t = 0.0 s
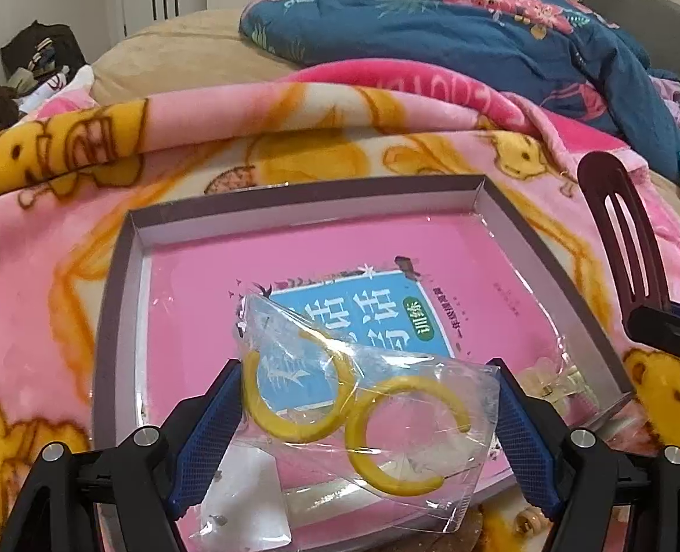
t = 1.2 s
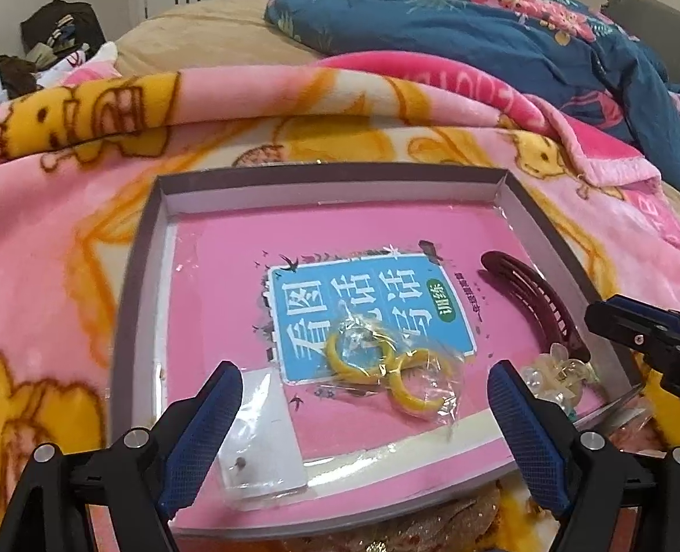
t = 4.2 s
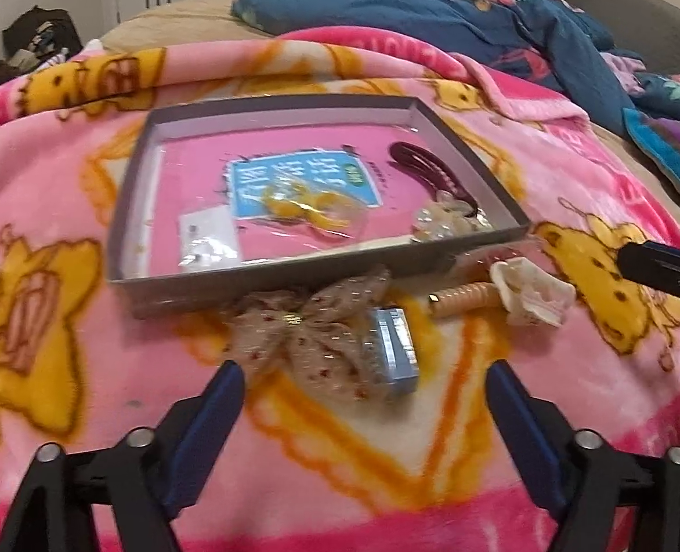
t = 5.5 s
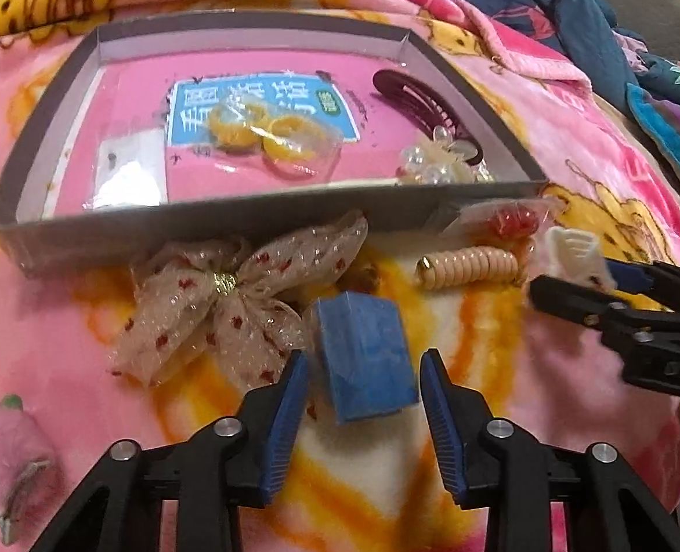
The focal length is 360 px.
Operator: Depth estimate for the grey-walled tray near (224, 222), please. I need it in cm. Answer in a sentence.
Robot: The grey-walled tray near (224, 222) lies at roughly 13.4 cm from the camera.
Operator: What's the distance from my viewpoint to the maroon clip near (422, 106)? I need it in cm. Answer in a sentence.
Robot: From the lens, the maroon clip near (422, 106) is about 24.0 cm away.
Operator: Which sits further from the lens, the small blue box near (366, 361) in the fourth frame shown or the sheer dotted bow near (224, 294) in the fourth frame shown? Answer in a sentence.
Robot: Of the pair the sheer dotted bow near (224, 294) in the fourth frame shown and the small blue box near (366, 361) in the fourth frame shown, the one farther out is the sheer dotted bow.
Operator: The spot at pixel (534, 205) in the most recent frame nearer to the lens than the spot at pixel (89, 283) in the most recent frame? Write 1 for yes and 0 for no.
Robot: 0
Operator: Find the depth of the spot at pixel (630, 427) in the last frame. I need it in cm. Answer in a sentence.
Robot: The estimated depth of the spot at pixel (630, 427) in the last frame from the camera is 14.5 cm.
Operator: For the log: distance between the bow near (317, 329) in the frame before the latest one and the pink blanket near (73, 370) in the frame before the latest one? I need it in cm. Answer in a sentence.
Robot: The pink blanket near (73, 370) in the frame before the latest one lies at a distance from the bow near (317, 329) in the frame before the latest one of about 15.7 cm.
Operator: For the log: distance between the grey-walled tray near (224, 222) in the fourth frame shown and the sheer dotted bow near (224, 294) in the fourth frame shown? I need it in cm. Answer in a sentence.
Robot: A straight line from the grey-walled tray near (224, 222) in the fourth frame shown to the sheer dotted bow near (224, 294) in the fourth frame shown would be 2.9 cm long.
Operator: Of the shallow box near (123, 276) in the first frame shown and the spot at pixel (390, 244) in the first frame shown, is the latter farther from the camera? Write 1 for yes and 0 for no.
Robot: 1
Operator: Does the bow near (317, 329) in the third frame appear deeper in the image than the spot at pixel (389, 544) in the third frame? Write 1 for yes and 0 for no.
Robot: 1
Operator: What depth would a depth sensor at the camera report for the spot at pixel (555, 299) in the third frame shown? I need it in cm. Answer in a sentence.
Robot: From where the picture was taken, the spot at pixel (555, 299) in the third frame shown is about 22.0 cm away.
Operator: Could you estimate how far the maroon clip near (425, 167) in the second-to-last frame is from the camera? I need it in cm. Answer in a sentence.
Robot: In camera coordinates, the maroon clip near (425, 167) in the second-to-last frame has a depth of 31.6 cm.
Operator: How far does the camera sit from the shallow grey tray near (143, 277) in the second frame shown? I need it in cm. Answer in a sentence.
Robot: The picture puts the shallow grey tray near (143, 277) in the second frame shown at a depth of 19.6 cm.
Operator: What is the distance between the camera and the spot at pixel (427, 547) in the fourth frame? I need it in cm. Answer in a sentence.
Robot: The camera is separated from the spot at pixel (427, 547) in the fourth frame by 10.5 cm.
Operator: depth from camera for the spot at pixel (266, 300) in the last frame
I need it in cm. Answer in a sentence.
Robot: The estimated depth of the spot at pixel (266, 300) in the last frame from the camera is 13.1 cm.
